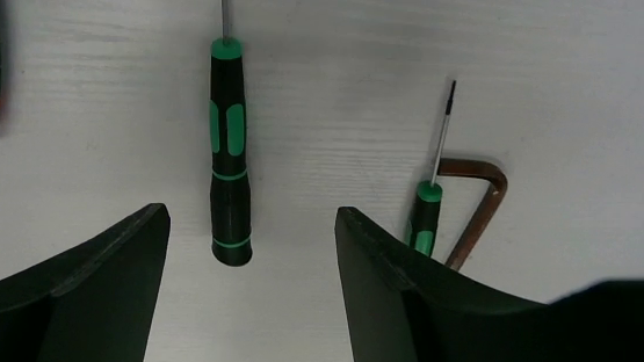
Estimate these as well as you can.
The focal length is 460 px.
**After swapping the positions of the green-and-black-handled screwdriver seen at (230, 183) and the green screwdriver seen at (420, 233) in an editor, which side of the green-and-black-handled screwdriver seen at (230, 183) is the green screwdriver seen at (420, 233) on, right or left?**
Left

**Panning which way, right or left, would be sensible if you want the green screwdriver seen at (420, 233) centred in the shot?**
Right

